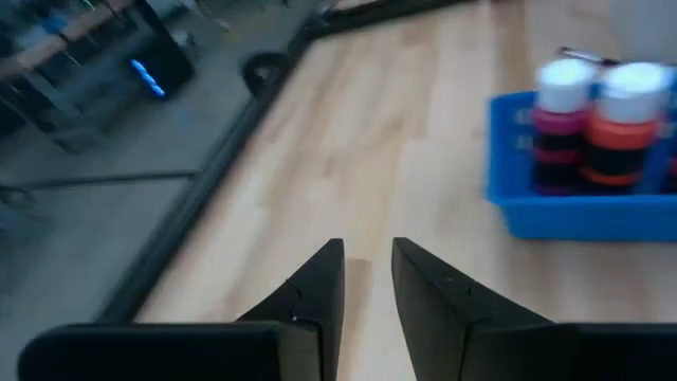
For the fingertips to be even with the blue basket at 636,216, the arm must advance 8.0 cm.
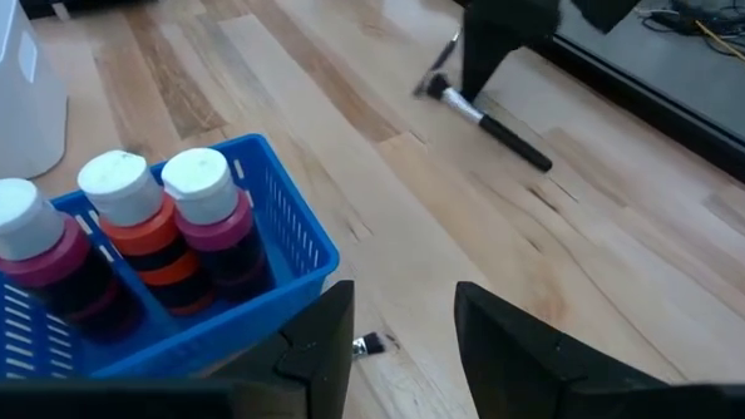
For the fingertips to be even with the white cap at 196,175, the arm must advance 6.9 cm.
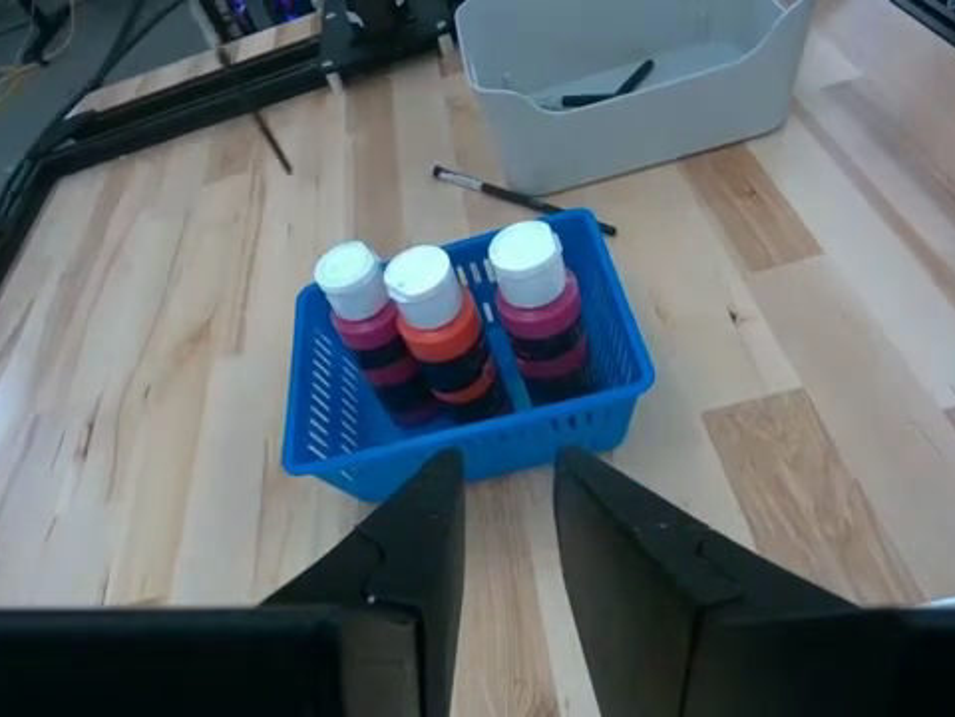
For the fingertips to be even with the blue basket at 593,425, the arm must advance 14.4 cm.
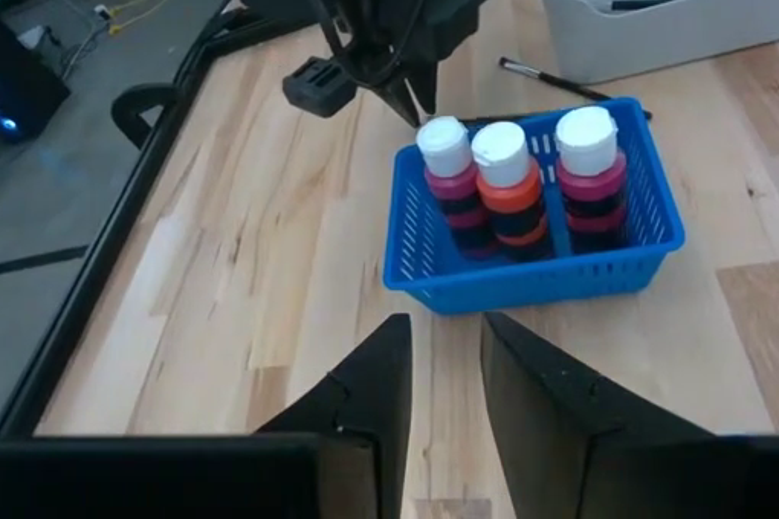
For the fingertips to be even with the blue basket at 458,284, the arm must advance 14.5 cm.
